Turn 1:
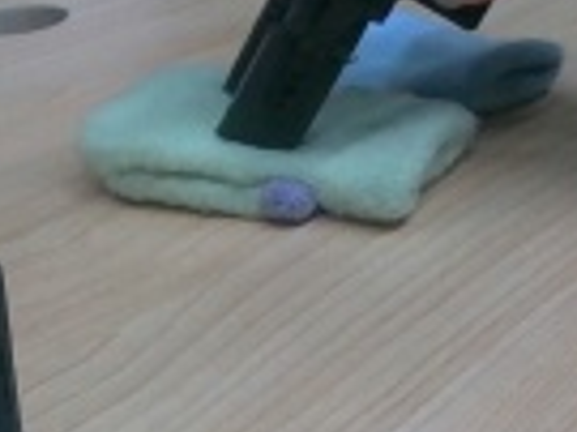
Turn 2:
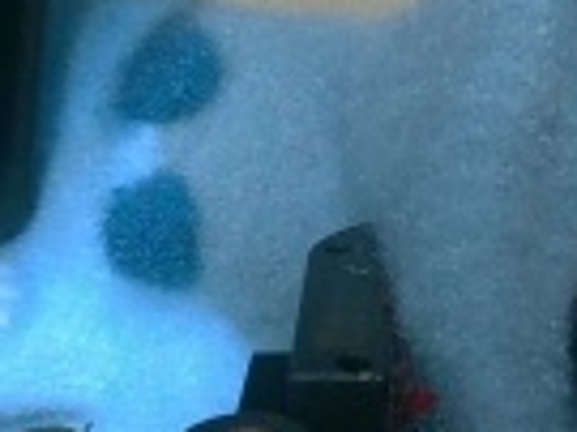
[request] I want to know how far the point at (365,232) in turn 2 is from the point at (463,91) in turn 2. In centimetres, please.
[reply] 1.8 cm
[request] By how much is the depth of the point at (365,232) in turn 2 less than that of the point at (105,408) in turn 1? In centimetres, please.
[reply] 11.0 cm
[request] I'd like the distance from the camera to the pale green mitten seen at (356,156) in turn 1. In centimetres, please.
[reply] 27.5 cm
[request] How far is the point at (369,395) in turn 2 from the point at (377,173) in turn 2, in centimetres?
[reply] 3.0 cm
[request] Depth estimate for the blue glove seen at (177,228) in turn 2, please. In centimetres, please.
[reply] 10.6 cm
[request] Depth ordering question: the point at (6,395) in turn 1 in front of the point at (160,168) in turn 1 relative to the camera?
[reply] yes
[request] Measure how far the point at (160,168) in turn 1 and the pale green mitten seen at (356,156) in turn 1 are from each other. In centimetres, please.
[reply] 5.9 cm
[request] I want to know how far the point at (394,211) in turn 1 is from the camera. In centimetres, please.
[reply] 26.6 cm
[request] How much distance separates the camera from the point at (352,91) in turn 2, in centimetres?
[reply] 10.4 cm
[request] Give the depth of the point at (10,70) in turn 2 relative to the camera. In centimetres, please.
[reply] 9.5 cm
